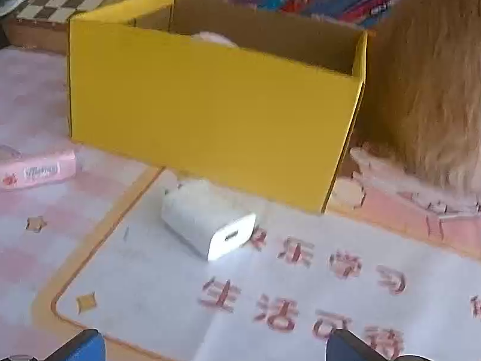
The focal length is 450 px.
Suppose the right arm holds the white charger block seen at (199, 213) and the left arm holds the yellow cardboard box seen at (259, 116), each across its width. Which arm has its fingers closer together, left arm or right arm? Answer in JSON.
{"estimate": "right arm"}
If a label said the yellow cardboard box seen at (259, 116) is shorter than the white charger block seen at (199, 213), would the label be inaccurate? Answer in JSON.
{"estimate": "yes"}
